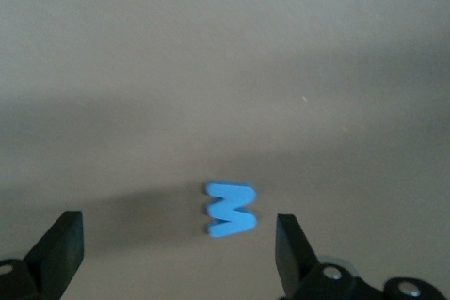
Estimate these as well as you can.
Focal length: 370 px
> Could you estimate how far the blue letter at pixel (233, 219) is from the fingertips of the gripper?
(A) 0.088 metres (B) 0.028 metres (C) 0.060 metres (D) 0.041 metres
A
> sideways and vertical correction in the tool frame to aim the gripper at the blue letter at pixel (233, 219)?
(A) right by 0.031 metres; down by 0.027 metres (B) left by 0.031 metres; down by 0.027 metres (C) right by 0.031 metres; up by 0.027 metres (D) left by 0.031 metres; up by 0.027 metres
A
